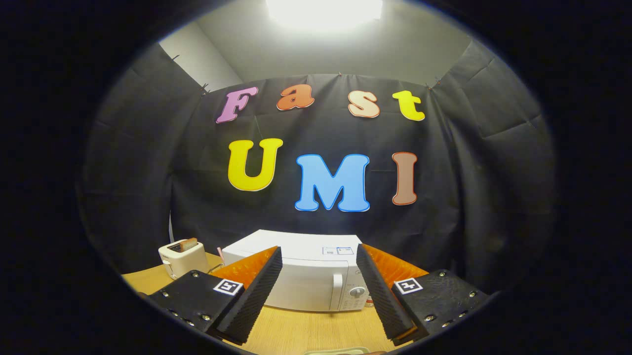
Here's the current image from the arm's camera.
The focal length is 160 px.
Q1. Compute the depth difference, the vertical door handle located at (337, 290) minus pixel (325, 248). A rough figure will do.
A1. -13 centimetres

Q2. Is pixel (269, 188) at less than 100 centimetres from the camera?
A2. Yes

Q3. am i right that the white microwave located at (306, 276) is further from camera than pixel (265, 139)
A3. No

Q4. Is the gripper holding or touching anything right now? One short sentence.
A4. No, the jaws are open and nothing is held between them.

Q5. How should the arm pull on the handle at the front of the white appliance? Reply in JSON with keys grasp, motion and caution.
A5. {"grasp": "close the jaws around the upright handle from the front", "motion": "pull gently along the door's swing arc", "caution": "stay clear of the knob and don't drag the appliance"}

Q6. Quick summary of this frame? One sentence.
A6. A two-jaw gripper faces a wooden table with white appliances on it, in front of a black curtain with colorful letters spelling "Fast UMI".

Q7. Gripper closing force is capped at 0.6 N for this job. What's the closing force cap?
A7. 0.6 N

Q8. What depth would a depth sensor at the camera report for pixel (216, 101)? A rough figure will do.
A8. 83 centimetres

